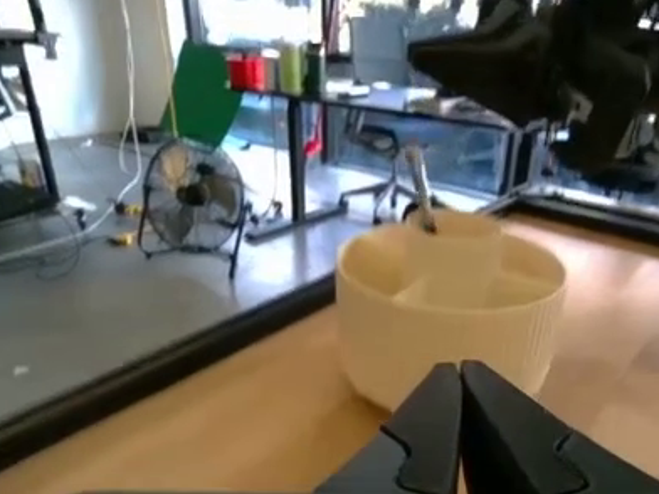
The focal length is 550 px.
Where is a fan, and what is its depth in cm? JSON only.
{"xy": [195, 207], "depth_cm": 260.5}
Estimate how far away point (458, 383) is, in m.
0.094
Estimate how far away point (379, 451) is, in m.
0.070
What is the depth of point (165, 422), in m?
0.338
